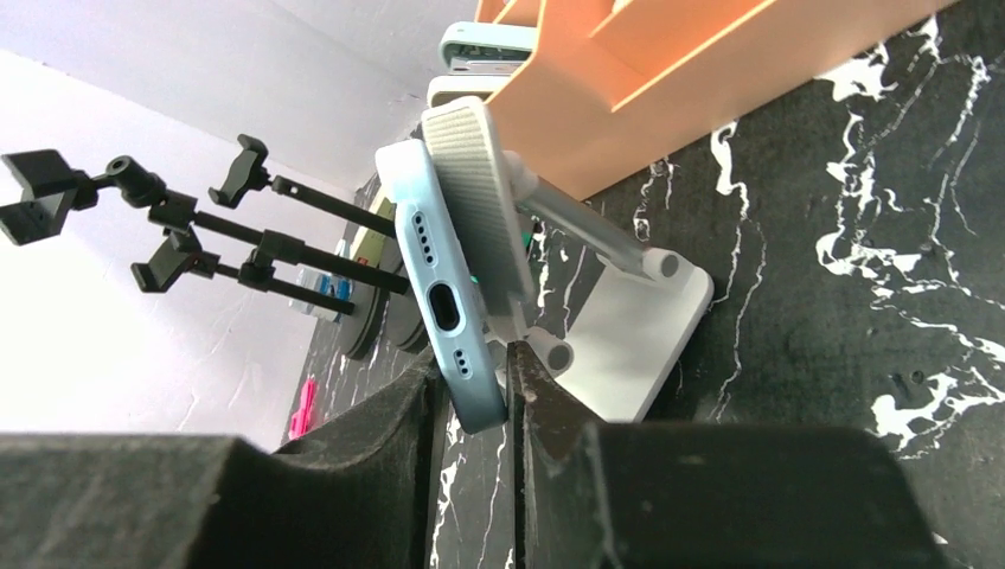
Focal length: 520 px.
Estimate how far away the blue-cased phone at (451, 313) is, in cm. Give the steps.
Actual size ~ 7.1 cm
Edge pixels: (395, 143), (489, 426)
Size in the image = sqrt((489 - 395)**2 + (426 - 143)**2) = 298 px
Depth = focal length * actual size / size in the image = 520 * 7.1 / 298 = 12.4 cm
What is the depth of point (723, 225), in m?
0.213
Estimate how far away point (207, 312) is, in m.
0.868
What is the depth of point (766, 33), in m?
0.185
